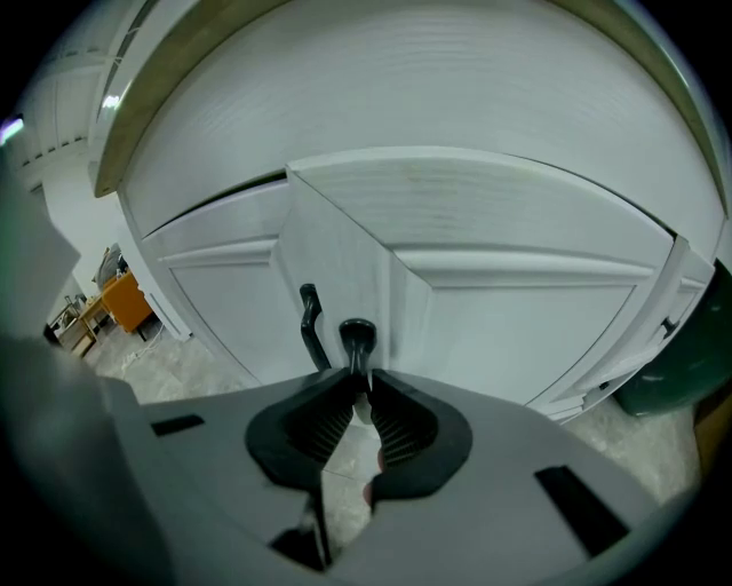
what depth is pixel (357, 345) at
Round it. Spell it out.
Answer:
Ten centimetres.
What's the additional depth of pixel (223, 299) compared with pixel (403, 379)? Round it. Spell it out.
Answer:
Six centimetres.
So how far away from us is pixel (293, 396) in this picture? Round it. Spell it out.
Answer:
Six centimetres.
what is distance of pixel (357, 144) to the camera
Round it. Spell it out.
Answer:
Seven centimetres.
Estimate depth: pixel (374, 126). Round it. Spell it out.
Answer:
Six centimetres.
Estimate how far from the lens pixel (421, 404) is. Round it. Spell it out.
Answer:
Six centimetres.
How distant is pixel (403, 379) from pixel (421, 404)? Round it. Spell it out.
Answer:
Three centimetres.
